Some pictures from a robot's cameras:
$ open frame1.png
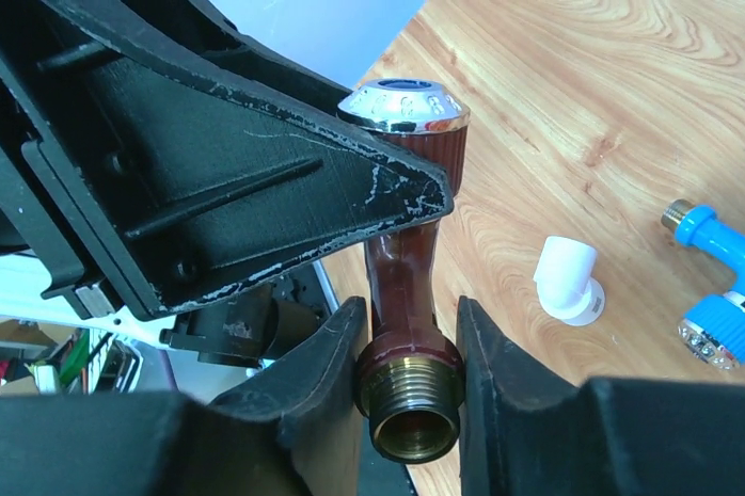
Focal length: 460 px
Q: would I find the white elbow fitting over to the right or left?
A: Right
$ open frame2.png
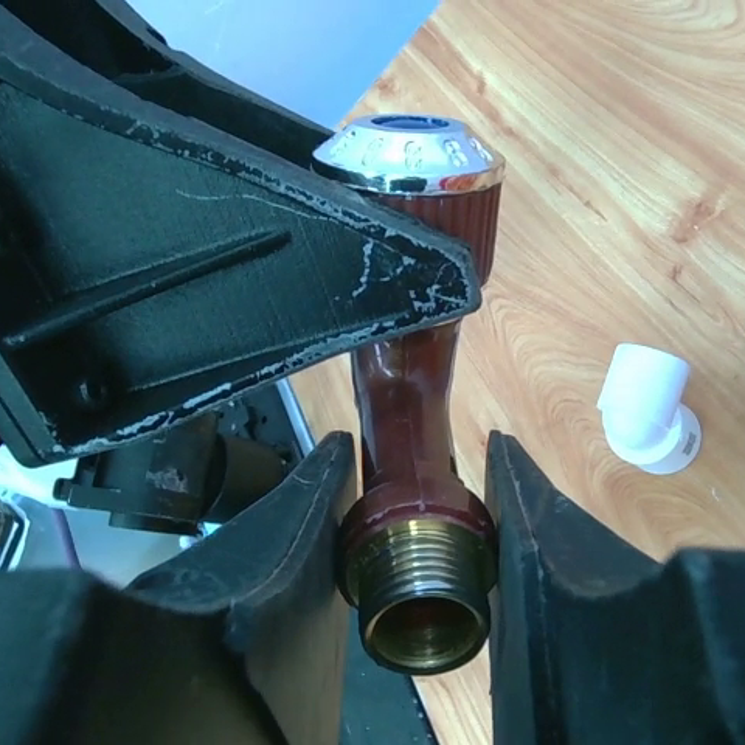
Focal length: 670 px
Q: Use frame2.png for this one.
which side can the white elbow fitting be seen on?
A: Right
